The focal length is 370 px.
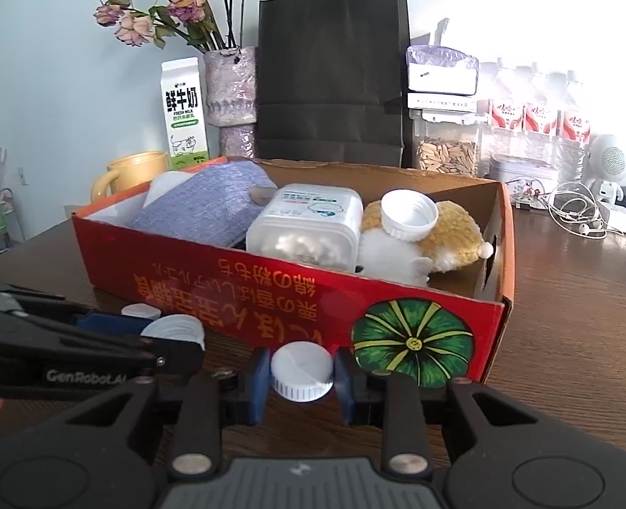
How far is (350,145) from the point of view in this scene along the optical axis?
573mm

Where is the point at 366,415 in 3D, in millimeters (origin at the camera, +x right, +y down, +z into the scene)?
(15, 43, 92)

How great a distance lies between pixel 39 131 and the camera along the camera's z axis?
3.580 ft

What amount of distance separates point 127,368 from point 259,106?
0.580m

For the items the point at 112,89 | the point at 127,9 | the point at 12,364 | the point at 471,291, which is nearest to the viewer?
the point at 12,364

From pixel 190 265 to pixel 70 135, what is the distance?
1.181 metres

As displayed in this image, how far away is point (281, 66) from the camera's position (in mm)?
569

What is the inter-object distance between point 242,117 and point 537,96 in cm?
52.0

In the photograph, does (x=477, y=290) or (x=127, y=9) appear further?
(x=127, y=9)

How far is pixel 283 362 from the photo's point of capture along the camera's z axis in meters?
0.133

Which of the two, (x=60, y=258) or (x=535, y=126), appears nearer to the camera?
(x=60, y=258)

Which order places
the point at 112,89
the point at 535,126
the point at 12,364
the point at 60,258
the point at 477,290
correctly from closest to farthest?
the point at 12,364 < the point at 477,290 < the point at 60,258 < the point at 535,126 < the point at 112,89

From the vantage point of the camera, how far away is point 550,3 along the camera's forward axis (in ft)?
1.380

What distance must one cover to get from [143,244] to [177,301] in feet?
0.145

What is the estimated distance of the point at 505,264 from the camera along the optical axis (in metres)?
0.163

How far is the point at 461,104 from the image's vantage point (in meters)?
0.445

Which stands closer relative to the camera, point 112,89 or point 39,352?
point 39,352

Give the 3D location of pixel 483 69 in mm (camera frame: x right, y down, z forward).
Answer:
(289, -314, 518)

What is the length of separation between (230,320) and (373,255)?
3.84 inches

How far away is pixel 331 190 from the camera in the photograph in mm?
258

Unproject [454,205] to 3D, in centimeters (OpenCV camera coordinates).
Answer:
(11.4, -4.0, 28.0)

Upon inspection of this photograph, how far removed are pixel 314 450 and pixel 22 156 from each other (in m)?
1.750

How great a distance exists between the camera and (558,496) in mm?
39
